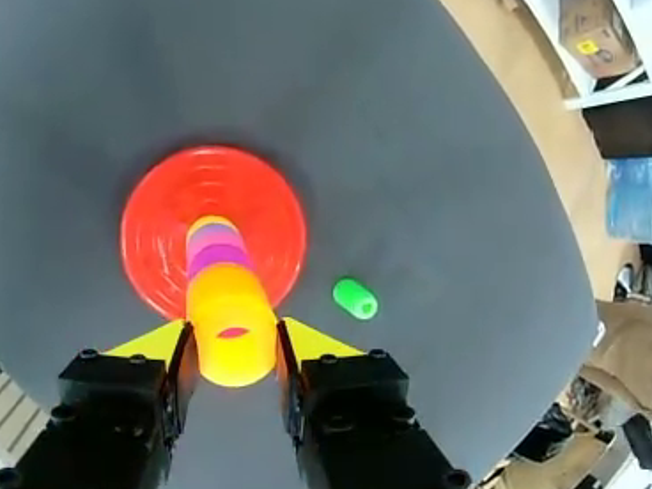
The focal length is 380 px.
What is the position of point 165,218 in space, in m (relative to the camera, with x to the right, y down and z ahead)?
(-0.137, -0.020, 0.301)

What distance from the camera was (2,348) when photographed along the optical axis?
0.287m

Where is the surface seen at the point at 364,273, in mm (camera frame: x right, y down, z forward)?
(41, 31, 396)

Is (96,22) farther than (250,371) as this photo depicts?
Yes

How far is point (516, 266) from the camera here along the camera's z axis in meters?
0.471

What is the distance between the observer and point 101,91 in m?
0.283

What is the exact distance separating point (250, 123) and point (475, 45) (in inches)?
50.68

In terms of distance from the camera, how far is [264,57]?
1.072 ft

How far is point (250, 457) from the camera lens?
0.399 meters

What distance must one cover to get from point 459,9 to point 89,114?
4.651 feet

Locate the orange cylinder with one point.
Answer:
(231, 316)

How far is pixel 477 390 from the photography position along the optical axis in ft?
1.611

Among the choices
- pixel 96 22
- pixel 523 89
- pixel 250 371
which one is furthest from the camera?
pixel 523 89

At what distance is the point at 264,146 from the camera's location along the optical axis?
1.120 ft

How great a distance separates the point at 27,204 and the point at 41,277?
0.075m

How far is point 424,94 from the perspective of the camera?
1.267 ft

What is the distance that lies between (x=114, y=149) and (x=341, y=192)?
22.4 cm

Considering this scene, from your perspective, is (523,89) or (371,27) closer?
(371,27)
